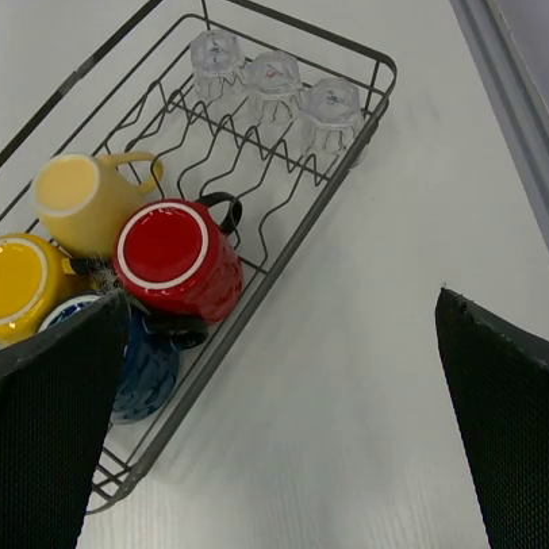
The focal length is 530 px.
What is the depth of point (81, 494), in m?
0.113
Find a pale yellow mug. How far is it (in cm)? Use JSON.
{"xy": [79, 200], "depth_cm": 39.5}
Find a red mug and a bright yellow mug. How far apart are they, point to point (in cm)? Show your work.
Red mug: pixel (173, 258), depth: about 38.5 cm
Bright yellow mug: pixel (7, 288), depth: about 38.9 cm
Offset across the image: about 12.7 cm
Depth offset = 38.9 - 38.5 = 0.4 cm
Straight-line distance = sqrt(offset across the image^2 + depth offset^2) = sqrt(12.7^2 + 0.4^2) = 12.7 cm
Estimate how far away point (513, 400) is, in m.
0.094
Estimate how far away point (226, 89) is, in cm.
53.9
